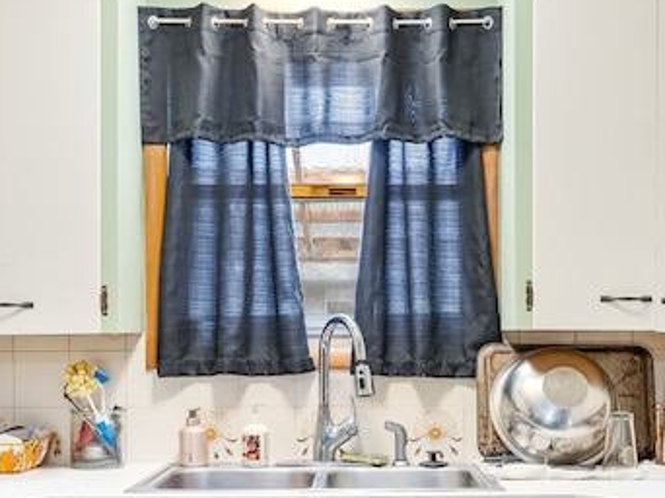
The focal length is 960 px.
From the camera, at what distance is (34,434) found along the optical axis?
2582mm

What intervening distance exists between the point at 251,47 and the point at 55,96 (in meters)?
0.56

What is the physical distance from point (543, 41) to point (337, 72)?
23.3 inches

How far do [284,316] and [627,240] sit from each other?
37.0 inches

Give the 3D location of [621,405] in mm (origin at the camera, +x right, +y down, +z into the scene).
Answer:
(800, 433, 2626)

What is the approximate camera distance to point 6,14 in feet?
8.17

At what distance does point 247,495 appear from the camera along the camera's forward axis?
6.95ft

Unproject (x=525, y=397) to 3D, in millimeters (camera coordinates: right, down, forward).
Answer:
(509, 391, 2503)

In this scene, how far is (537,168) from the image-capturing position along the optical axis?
2.45m

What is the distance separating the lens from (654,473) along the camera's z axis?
2297 mm

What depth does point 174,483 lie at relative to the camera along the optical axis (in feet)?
8.16

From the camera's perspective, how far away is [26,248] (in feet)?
8.05

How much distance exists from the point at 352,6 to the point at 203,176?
65 cm

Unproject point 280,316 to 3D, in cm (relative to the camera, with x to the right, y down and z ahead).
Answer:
(-14, 19, 269)

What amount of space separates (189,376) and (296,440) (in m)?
0.35

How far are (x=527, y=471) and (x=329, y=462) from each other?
56cm

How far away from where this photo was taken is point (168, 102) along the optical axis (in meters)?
2.71

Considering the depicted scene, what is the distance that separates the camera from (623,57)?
8.00ft
